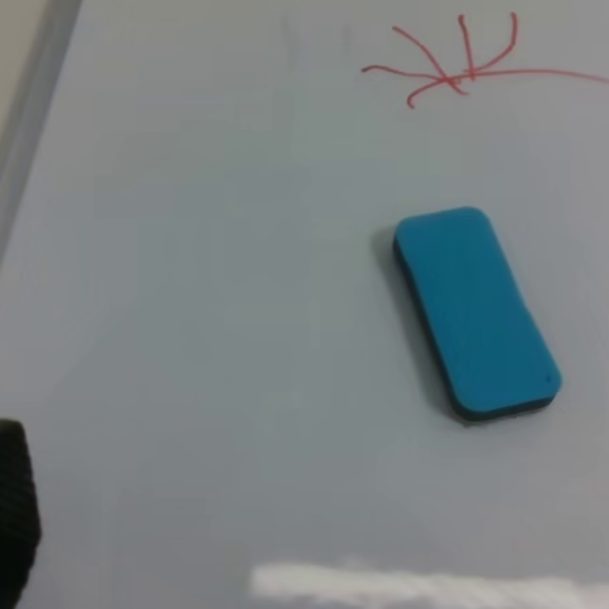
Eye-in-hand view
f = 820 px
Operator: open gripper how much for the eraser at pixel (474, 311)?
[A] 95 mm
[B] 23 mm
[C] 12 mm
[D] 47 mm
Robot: [D]
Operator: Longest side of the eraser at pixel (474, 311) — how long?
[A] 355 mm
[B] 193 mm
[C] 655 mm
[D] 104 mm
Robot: [D]
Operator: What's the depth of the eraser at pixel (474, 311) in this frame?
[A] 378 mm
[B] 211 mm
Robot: [A]
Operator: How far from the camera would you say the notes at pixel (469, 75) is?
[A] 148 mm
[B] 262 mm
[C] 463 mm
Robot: [C]
